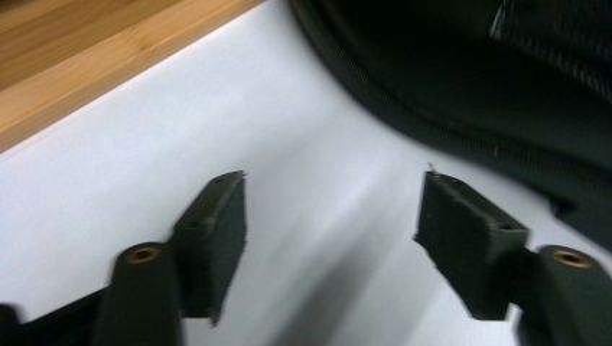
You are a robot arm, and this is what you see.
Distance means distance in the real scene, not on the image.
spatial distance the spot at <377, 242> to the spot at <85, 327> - 110 mm
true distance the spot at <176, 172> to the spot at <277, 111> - 58 mm
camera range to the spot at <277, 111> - 164 mm
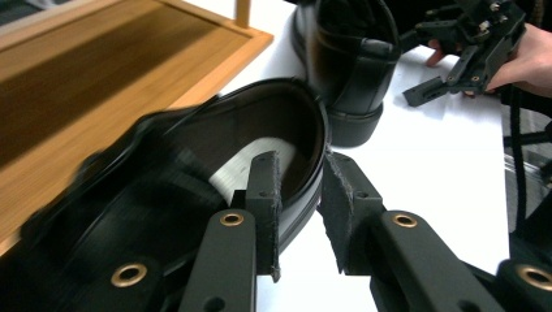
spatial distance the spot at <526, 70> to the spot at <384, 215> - 341 mm
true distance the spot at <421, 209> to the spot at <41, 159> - 314 mm
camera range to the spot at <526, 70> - 296 mm
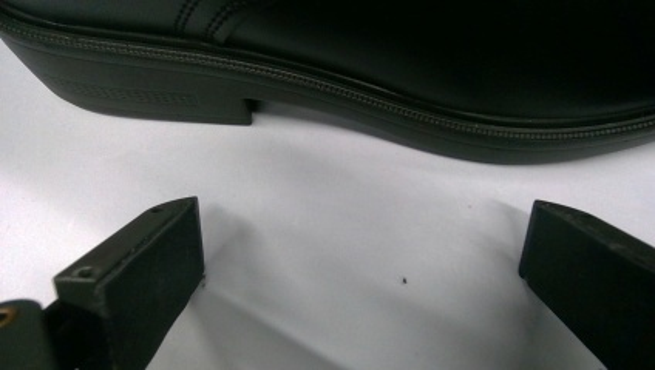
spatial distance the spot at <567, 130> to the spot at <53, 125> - 175 mm
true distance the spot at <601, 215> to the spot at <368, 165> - 75 mm
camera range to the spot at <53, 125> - 123 mm
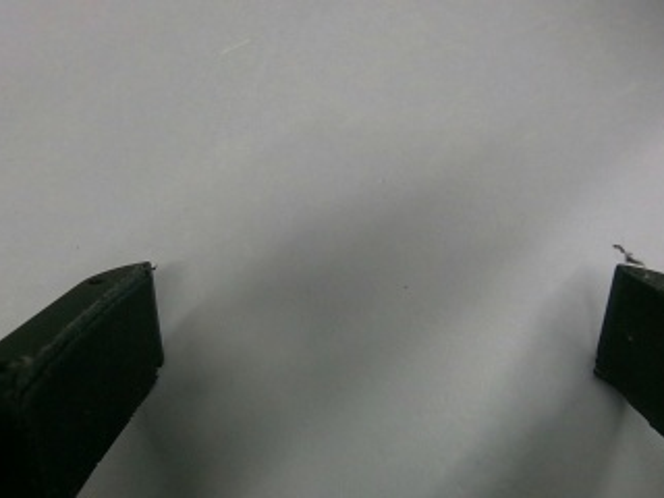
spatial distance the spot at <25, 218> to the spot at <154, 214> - 36 mm
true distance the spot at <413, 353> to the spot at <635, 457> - 48 mm
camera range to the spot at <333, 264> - 118 mm
